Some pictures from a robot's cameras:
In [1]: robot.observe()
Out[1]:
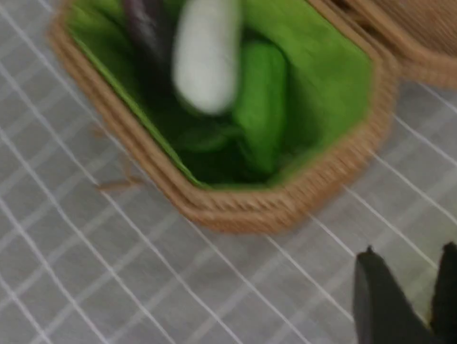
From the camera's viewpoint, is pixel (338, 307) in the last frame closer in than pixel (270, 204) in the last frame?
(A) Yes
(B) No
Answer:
(B)
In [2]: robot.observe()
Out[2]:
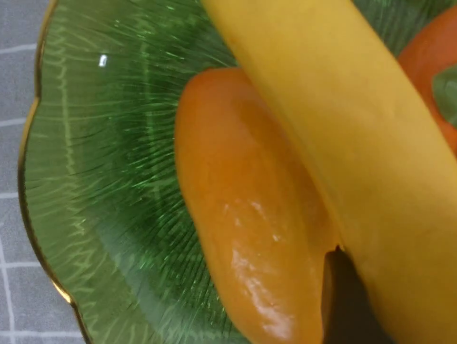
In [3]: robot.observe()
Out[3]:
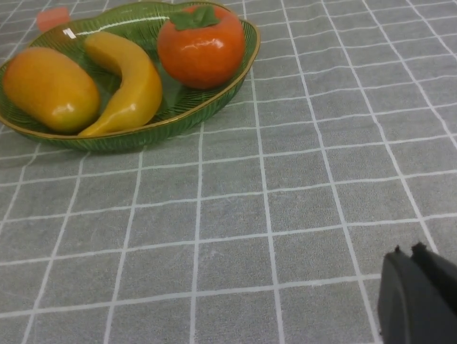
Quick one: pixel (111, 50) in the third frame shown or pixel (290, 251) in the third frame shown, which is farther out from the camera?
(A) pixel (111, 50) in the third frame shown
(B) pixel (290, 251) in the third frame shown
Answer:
(A)
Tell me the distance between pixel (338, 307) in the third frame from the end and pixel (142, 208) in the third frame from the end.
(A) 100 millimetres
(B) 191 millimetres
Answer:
(B)
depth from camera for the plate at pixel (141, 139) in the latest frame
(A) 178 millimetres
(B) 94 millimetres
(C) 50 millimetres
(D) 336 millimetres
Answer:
(D)
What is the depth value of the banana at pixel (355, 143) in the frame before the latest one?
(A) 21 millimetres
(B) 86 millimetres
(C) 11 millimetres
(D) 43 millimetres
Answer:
(B)
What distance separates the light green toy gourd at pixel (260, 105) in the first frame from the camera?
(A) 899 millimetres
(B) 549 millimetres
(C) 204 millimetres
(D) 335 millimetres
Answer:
(D)
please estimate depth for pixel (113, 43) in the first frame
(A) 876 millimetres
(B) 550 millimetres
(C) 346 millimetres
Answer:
(C)
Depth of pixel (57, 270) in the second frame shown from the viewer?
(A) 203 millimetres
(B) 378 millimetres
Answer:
(A)
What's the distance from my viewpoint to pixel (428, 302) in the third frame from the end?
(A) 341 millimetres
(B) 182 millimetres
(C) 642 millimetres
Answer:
(A)
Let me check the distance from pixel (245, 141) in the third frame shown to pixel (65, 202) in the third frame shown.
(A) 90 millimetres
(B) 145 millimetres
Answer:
(B)
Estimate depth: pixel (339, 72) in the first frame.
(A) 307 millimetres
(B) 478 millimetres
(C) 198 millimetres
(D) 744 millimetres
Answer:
(A)
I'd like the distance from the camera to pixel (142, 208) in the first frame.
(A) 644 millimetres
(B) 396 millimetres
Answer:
(B)
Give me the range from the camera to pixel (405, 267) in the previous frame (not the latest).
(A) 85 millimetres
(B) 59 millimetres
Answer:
(A)
